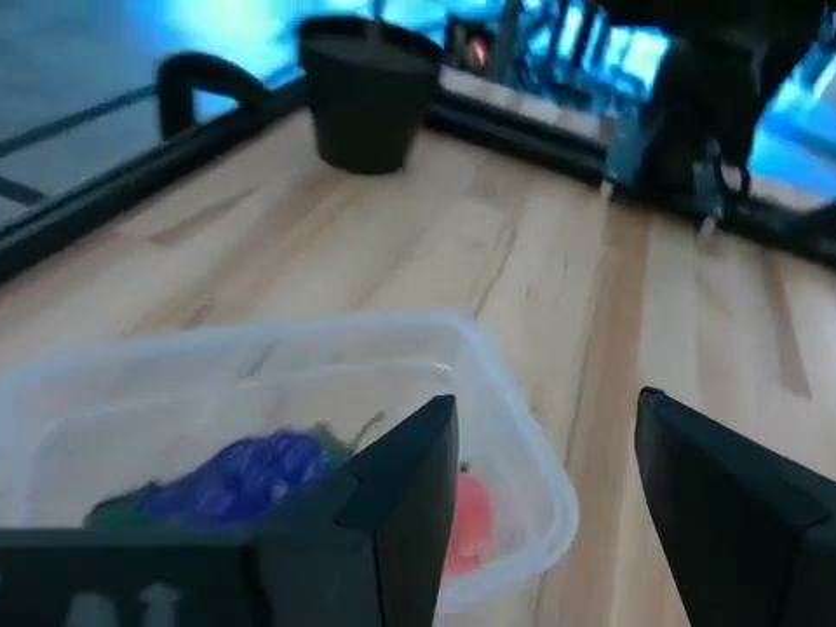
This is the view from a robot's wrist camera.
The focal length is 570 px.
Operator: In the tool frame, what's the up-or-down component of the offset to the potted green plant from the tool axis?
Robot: Should be 9.6 centimetres up.
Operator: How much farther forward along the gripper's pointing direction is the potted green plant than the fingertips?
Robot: The potted green plant is 38.3 centimetres ahead.
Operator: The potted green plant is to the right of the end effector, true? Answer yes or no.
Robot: No.
